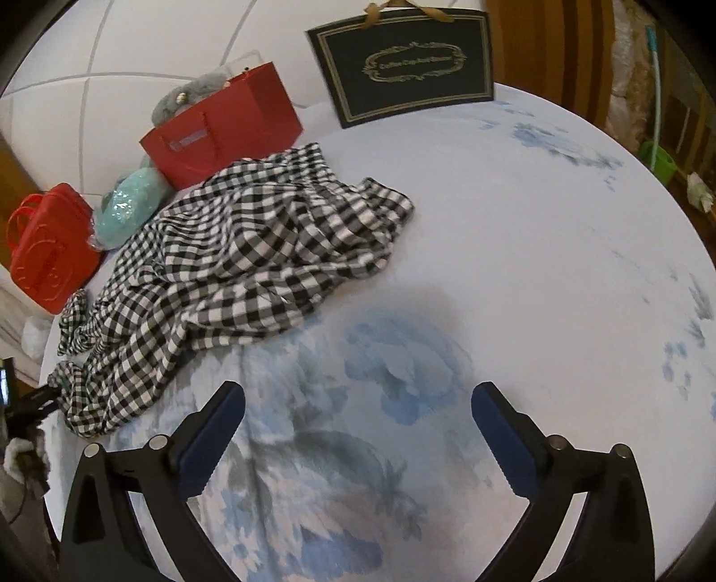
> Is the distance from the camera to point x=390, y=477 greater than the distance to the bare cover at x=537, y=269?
no
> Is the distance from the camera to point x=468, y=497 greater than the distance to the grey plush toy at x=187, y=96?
no
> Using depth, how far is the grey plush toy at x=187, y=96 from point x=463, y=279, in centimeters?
46.7 centimeters
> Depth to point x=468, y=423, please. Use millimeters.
148 millimeters
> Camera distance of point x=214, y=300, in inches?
7.9 inches
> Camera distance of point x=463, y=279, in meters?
0.197 meters
